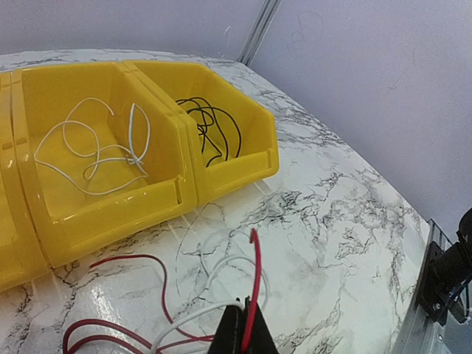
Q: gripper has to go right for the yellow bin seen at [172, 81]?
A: no
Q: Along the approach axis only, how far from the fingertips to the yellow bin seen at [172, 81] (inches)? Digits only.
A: 10.2
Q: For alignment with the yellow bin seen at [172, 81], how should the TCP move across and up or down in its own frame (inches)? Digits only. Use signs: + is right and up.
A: (-3.5, 3.2)
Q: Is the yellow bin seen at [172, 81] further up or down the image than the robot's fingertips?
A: up
